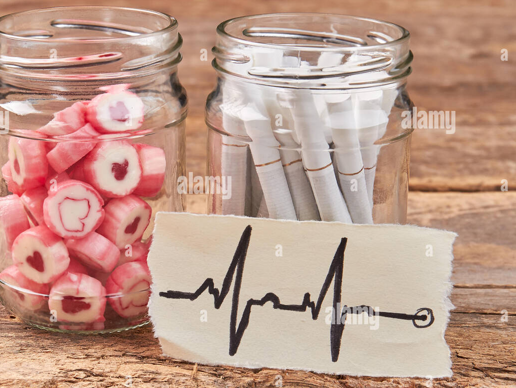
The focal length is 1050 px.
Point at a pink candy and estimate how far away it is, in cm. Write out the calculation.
Location: (73, 209)
Edge pixels: (43, 211), (102, 207)
Size in pixels = √((102 − 43)² + (211 − 207)²) = 59 px
Real size ≈ 1.9 cm
Depth = focal length × real size ÷ size in pixels = 1050 × 1.9 ÷ 59 = 33.8 cm
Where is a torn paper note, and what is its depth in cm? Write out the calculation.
Location: (301, 295)
Edge pixels: (153, 282), (450, 306)
Size in pixels = √((450 − 153)² + (306 − 282)²) = 298 px
Real size ≈ 9.8 cm
Depth = focal length × real size ÷ size in pixels = 1050 × 9.8 ÷ 298 = 34.5 cm
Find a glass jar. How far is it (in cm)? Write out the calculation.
Location: (82, 160)
Edge pixels: (69, 330), (92, 6)
Size in pixels = √((92 − 69)² + (330 − 6)²) = 325 px
Real size ≈ 10.9 cm
Depth = focal length × real size ÷ size in pixels = 1050 × 10.9 ÷ 325 = 35.2 cm
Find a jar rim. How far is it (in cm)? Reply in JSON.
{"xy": [82, 43], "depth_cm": 33.6}
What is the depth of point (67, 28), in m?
0.40
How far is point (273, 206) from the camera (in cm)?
34.9
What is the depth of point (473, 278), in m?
0.41
